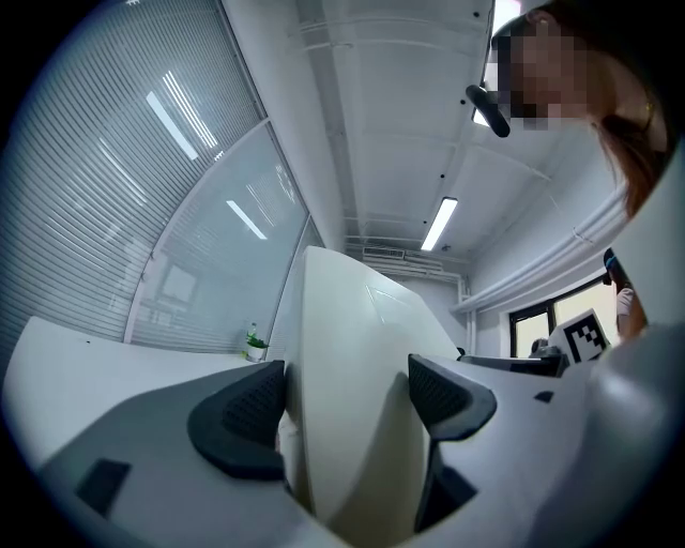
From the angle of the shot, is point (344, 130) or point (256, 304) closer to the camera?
point (256, 304)

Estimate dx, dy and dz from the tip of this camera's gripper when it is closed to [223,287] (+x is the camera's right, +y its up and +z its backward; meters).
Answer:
(-0.720, -0.018, -0.710)

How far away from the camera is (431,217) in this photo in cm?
266.5

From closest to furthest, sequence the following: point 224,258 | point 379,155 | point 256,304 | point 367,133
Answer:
1. point 224,258
2. point 256,304
3. point 367,133
4. point 379,155

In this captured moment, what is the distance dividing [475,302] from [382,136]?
3056 mm

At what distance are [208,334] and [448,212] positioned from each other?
2644 mm

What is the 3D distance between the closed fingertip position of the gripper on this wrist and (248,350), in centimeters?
105.3

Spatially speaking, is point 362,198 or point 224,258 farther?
point 362,198

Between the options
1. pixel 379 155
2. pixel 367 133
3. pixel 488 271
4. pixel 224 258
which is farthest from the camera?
pixel 488 271

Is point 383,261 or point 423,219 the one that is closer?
point 423,219

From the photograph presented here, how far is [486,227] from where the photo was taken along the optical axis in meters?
2.306

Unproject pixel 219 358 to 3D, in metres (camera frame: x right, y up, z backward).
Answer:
(-0.700, -0.467, -0.718)

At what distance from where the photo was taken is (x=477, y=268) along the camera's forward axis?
2.864 meters

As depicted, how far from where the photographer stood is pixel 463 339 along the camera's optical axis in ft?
9.661

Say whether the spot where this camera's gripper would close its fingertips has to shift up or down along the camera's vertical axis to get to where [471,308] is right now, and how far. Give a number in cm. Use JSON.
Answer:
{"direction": "down", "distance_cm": 62.9}

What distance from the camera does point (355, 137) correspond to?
1663 mm

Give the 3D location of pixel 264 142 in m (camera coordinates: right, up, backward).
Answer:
(-0.577, 0.964, -0.909)

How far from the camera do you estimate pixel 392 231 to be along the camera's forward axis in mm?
3274

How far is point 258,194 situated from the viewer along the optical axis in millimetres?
990

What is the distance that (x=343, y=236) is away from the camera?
3382 millimetres

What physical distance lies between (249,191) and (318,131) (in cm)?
141.2

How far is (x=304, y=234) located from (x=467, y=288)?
11.525 feet

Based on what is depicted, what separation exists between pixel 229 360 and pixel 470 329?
153.04 inches

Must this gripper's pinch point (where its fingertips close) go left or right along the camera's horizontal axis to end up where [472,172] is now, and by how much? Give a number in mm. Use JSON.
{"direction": "right", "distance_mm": 1720}

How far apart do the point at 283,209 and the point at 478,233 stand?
3318 mm

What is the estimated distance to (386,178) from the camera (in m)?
2.202

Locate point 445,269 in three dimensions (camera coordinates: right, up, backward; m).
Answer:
(2.302, 0.137, -3.315)
